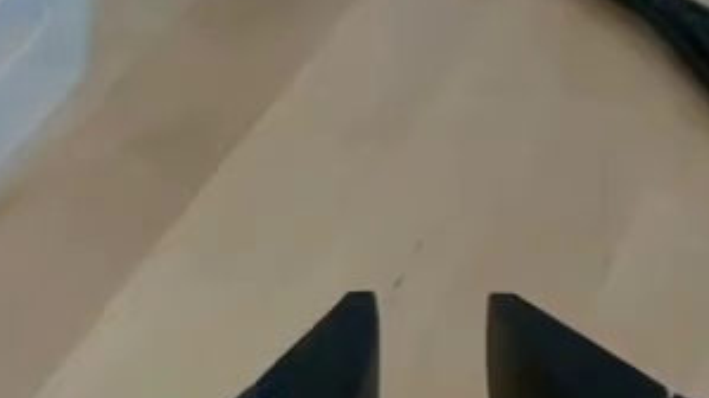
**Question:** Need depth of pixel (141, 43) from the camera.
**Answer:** About 28.1 centimeters.

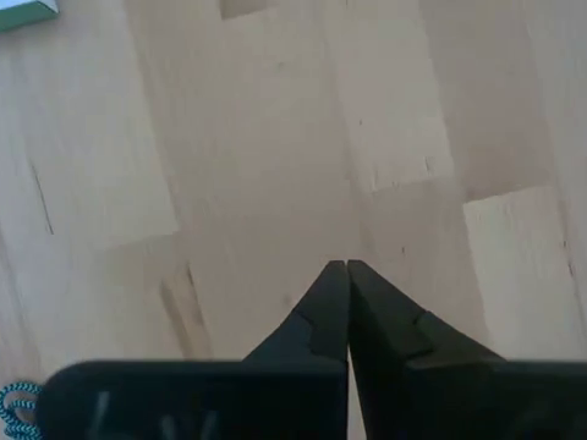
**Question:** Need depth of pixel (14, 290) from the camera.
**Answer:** About 20.7 centimeters.

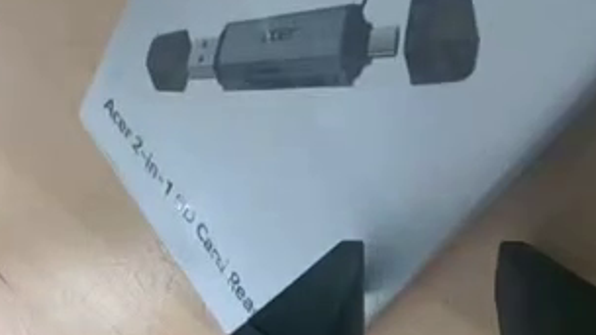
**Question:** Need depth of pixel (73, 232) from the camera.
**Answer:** About 20.7 centimeters.

